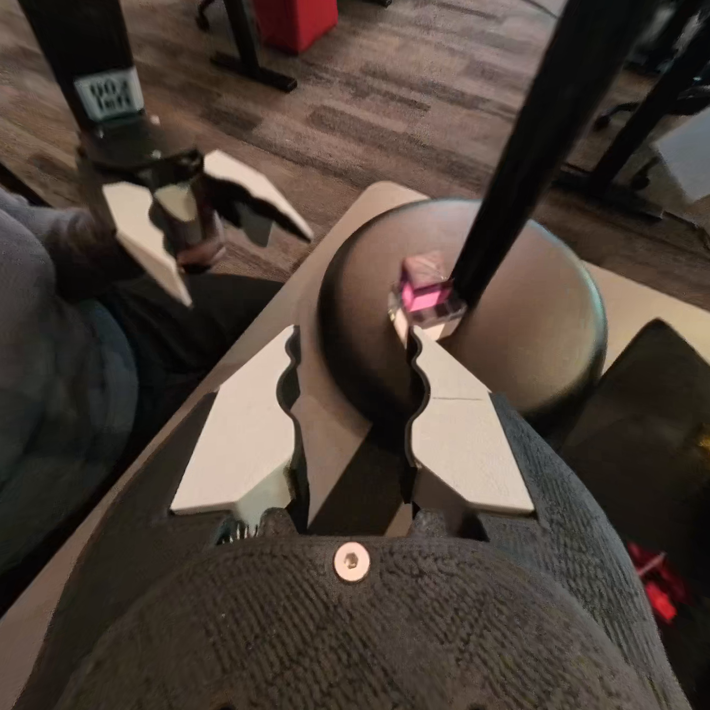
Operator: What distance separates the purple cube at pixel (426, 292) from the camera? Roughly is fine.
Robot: approx. 0.18 m
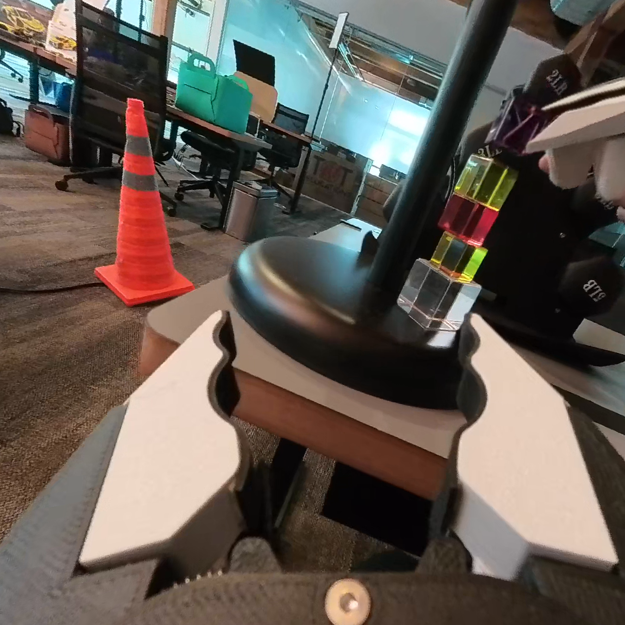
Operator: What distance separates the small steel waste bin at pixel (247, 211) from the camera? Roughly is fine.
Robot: approx. 2.93 m
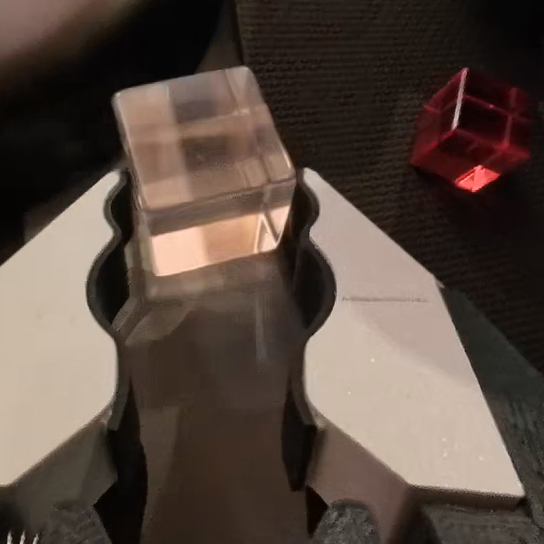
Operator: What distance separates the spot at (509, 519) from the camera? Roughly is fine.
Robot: approx. 0.07 m
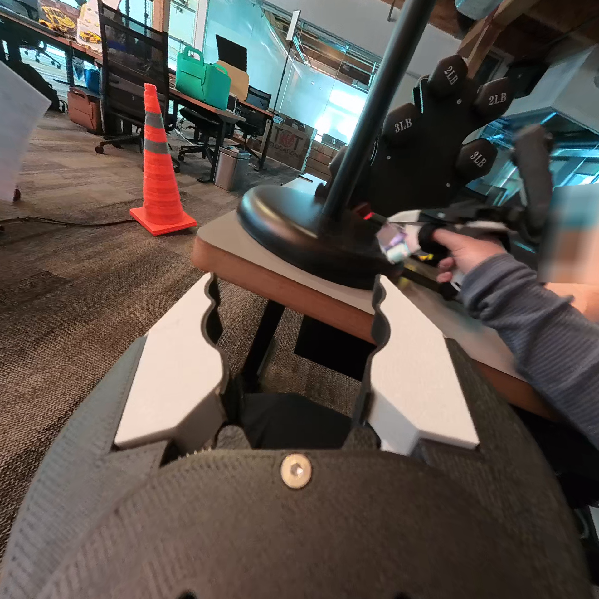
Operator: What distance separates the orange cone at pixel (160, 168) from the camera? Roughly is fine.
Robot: approx. 1.39 m
